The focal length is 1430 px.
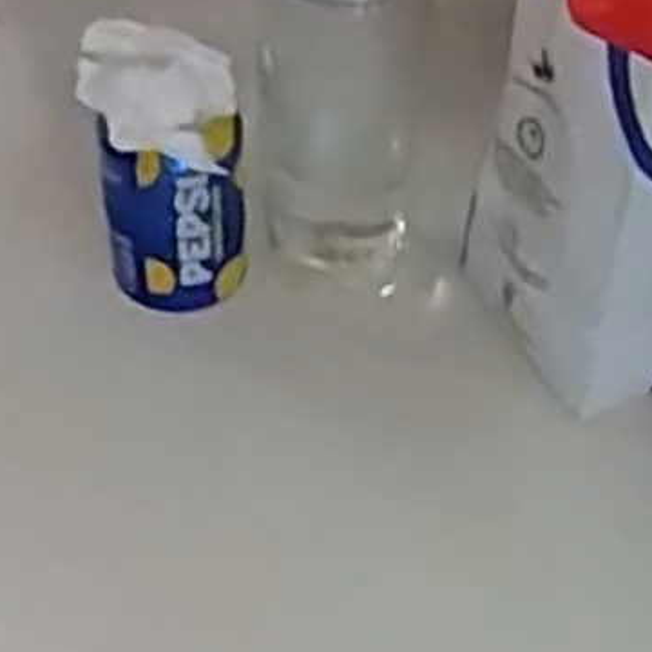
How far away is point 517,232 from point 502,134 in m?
0.044

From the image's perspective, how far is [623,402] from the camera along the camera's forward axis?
68.2 centimetres

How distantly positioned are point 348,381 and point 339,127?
0.443ft

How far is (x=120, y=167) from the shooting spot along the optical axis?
64.8 centimetres

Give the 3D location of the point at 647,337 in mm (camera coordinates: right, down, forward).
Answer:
(148, 5, 654)

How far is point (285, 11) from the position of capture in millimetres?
769

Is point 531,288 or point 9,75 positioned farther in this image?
point 9,75

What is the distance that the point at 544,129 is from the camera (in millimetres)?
603

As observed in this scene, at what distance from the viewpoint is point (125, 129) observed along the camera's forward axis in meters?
0.624

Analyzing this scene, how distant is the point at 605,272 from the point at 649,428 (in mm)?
96

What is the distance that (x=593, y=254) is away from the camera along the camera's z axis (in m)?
0.610

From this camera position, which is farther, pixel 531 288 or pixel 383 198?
pixel 383 198

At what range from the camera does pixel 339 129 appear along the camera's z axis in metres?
0.749

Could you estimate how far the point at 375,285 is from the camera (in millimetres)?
738

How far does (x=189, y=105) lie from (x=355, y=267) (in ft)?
0.475

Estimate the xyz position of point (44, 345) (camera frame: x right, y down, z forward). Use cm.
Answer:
(-13.7, 1.0, 71.5)

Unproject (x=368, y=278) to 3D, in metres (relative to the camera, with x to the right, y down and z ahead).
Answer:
(0.022, -0.024, 0.738)

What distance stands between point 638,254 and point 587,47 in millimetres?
96

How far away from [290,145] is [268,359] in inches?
4.11

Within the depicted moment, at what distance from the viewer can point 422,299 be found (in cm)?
73.2
